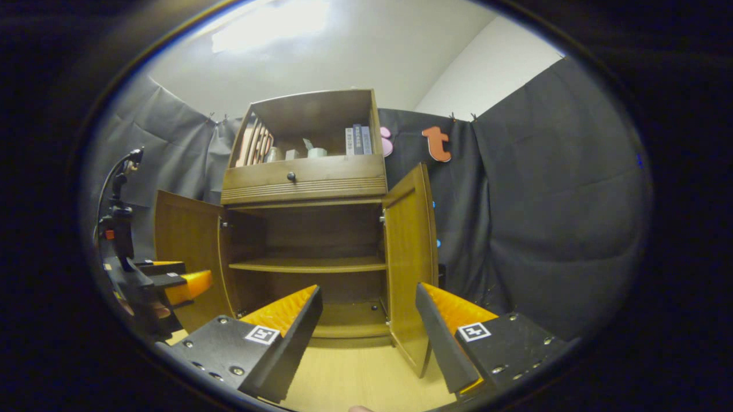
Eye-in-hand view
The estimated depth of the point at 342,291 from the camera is 32.5 inches.
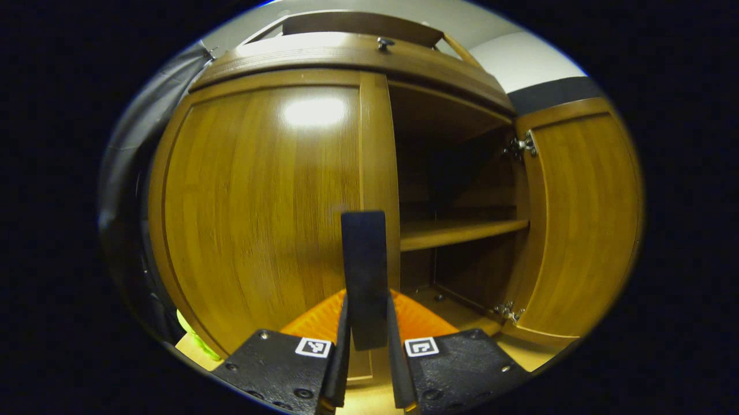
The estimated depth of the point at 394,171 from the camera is 6.4 inches.
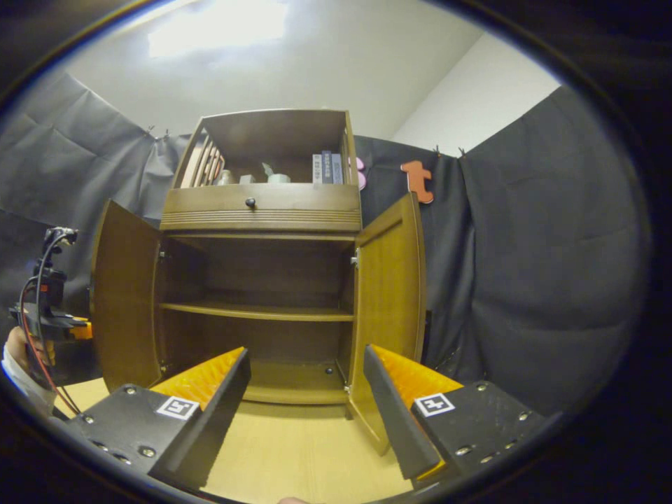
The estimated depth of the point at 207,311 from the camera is 18.7 inches.
